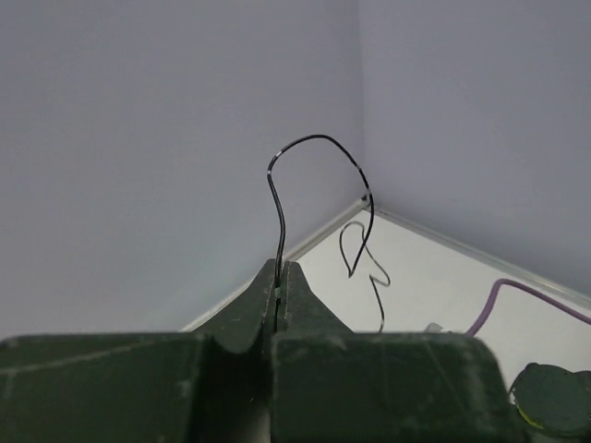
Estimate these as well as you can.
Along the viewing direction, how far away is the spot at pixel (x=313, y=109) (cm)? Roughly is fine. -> The depth is 80 cm.
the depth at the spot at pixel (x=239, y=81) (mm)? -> Estimated at 644 mm.
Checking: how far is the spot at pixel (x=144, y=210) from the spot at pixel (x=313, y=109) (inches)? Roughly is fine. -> Best guess: 16 in.
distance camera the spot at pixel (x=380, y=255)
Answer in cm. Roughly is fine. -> 87 cm from the camera.
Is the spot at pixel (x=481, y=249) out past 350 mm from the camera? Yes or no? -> yes
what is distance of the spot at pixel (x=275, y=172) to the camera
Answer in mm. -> The spot at pixel (x=275, y=172) sits about 794 mm away.
